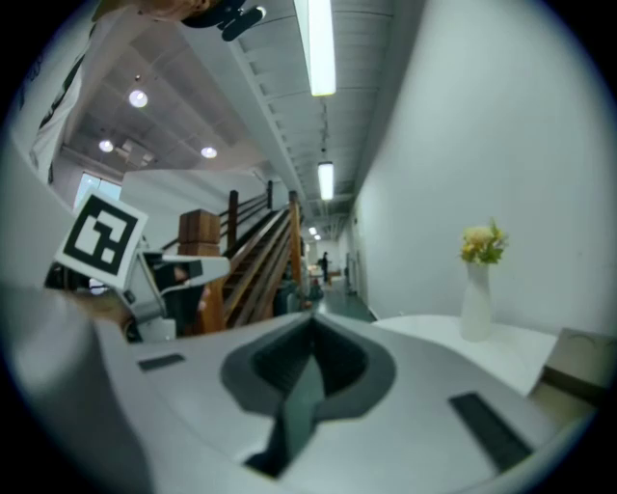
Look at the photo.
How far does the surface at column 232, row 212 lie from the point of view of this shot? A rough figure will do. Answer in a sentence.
Its depth is about 2.9 metres.
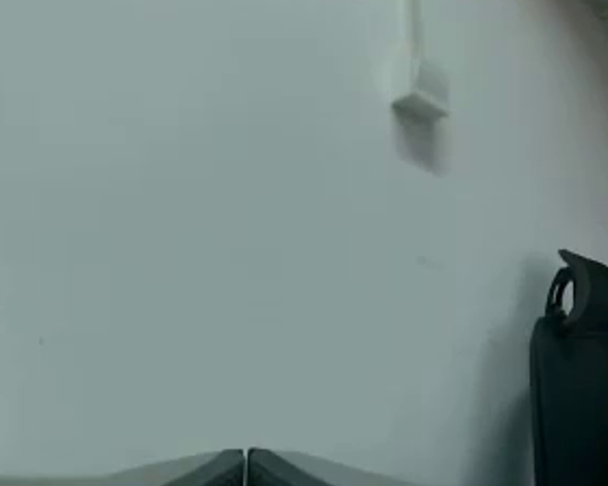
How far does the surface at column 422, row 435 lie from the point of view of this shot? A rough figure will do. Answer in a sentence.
Its depth is about 0.5 metres.
